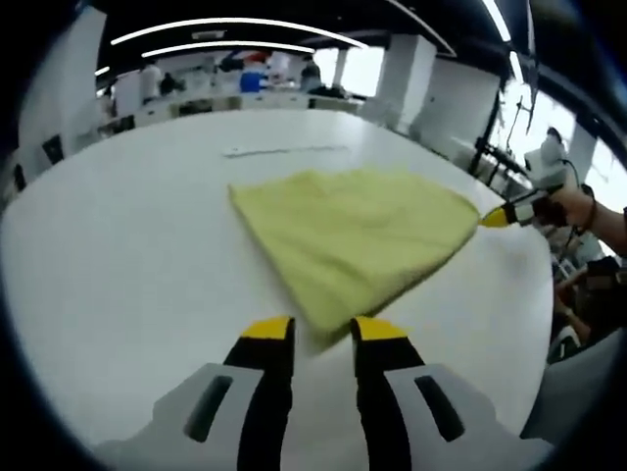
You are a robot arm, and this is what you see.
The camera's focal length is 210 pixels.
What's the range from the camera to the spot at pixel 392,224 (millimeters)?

239 mm

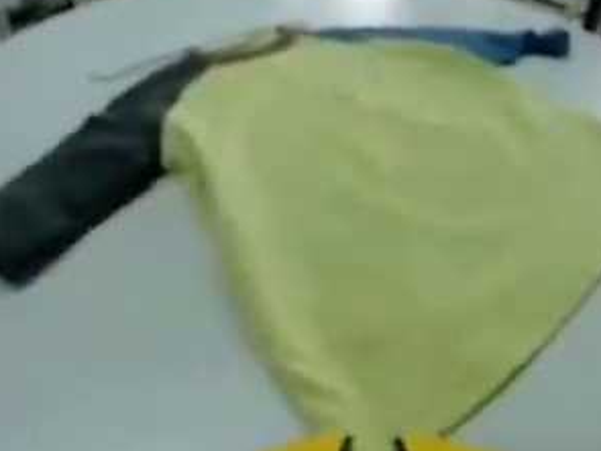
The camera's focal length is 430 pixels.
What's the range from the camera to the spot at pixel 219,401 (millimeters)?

167 mm

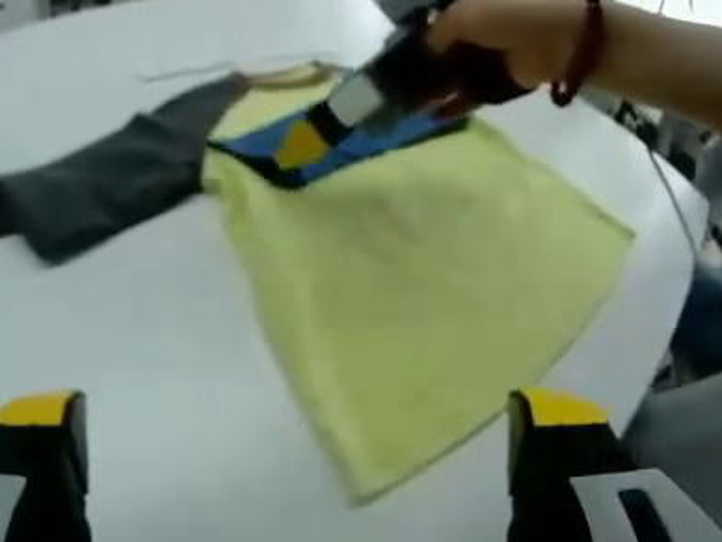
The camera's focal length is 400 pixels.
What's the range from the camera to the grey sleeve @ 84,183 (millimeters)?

237 mm

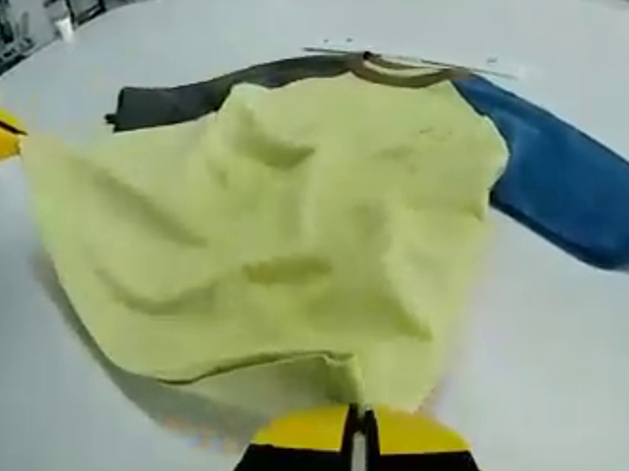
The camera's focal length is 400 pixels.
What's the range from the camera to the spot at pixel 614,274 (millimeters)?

193 mm

